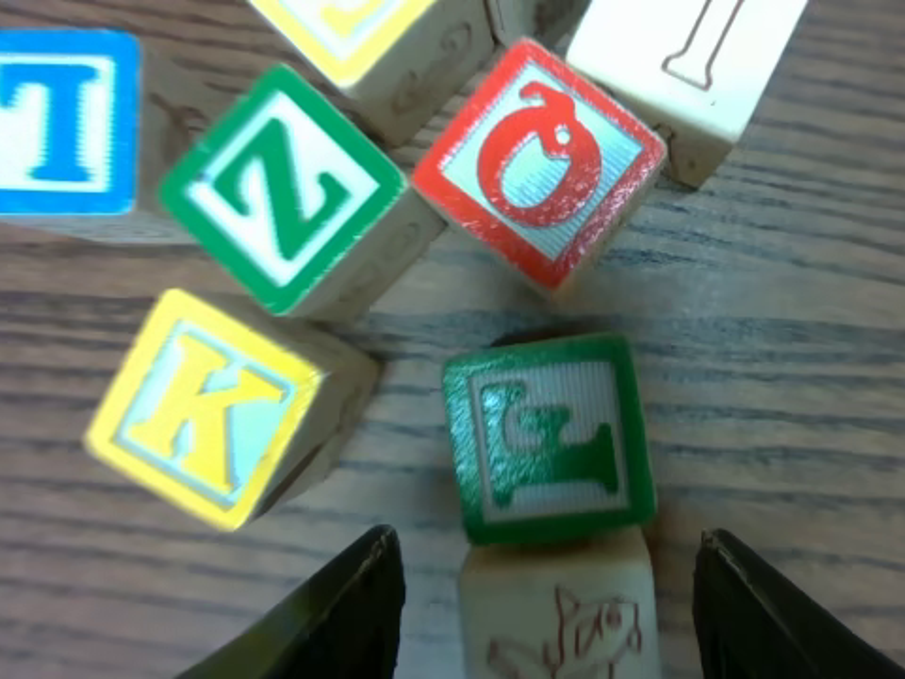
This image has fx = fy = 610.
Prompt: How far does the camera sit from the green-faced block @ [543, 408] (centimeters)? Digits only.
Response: 9.3

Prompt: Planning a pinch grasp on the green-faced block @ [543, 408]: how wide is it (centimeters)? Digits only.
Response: 2.9

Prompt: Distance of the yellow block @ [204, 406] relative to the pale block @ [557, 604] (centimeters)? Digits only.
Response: 6.2

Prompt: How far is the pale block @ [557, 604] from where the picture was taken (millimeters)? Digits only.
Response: 89

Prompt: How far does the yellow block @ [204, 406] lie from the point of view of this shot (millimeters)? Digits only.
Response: 95

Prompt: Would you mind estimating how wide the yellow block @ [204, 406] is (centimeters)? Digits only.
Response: 3.0

